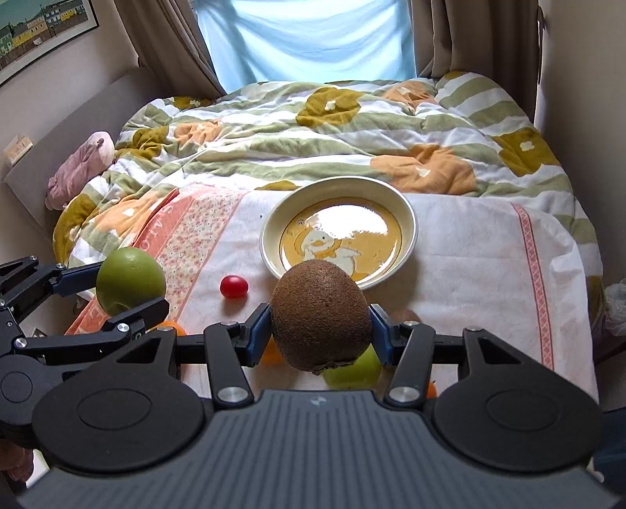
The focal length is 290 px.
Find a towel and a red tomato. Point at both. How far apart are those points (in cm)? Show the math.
Towel: pixel (470, 251), depth ≈ 34.0 cm
Red tomato: pixel (234, 287), depth ≈ 35.1 cm
Gap across the image ≈ 30.4 cm
Depth gap = 35.1 - 34.0 = 1.1 cm
Total distance = √(gap across the image² + depth gap²) = √(30.4² + 1.1²) = 30.4 cm
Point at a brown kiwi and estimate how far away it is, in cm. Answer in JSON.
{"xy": [321, 317], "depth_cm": 11.4}
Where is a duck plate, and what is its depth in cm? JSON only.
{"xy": [407, 219], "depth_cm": 36.2}
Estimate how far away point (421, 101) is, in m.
1.001
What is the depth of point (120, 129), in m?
1.190
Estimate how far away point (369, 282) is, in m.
0.303
